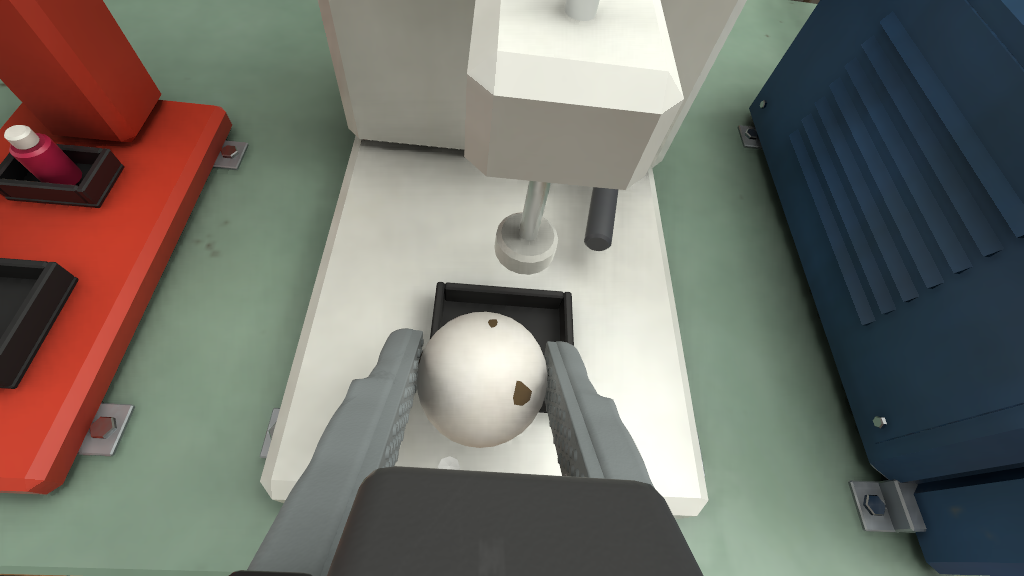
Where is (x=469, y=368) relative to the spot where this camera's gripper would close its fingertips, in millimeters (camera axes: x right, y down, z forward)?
(-2, -2, -34)

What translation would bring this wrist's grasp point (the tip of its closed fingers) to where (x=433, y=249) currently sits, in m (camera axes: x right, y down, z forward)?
(-0.034, -0.046, 0.094)

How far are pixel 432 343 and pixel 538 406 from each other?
38 mm

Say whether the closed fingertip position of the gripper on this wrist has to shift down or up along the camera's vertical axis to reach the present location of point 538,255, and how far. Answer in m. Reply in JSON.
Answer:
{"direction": "up", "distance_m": 0.035}

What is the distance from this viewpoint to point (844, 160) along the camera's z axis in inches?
10.94

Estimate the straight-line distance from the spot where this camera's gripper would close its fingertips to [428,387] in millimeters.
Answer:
31

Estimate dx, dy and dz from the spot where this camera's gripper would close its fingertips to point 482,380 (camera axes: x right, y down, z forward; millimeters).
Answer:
(2, 1, -35)

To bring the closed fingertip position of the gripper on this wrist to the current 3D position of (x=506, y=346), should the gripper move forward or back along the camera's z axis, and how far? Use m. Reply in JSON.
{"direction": "back", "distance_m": 0.030}

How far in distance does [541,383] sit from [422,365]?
37mm

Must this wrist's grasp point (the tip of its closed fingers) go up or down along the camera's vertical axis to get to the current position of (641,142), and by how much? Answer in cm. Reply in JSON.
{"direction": "up", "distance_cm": 5.2}

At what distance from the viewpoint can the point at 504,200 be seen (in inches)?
11.18

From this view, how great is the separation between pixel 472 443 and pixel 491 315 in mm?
40

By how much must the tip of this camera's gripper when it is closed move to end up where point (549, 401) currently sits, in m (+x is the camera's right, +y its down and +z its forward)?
(0.022, 0.012, -0.017)

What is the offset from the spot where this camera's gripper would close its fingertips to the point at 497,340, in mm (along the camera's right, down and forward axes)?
(6, -9, -30)

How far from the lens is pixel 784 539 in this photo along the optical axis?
0.767 ft

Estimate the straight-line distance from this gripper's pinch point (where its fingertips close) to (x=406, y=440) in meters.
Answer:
0.071

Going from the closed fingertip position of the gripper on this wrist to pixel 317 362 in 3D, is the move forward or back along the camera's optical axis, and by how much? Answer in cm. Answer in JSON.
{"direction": "forward", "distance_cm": 5.5}

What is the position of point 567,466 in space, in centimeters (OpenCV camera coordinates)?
(1.4, 4.4, 11.5)

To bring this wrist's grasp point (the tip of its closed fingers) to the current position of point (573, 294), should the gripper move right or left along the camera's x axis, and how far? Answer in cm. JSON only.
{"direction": "right", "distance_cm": 4.4}

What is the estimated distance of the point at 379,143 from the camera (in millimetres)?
296
